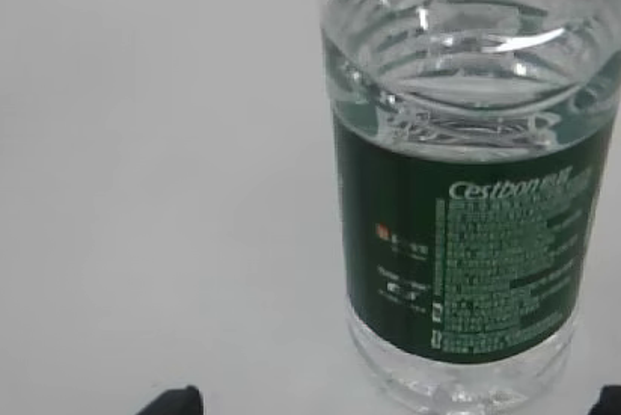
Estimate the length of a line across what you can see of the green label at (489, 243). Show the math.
Actual size: about 5.3 cm
Edge pixels: (344, 240), (585, 245)
Size in pixels = sqrt((585 - 344)^2 + (245 - 240)^2) = 241 px
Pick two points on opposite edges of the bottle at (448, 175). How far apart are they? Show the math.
Actual size: about 5.4 cm
Edge pixels: (338, 175), (602, 175)
Size in pixels = 602 - 338 = 264 px
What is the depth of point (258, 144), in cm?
28.3
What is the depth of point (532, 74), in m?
0.130
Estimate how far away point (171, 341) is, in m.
0.210
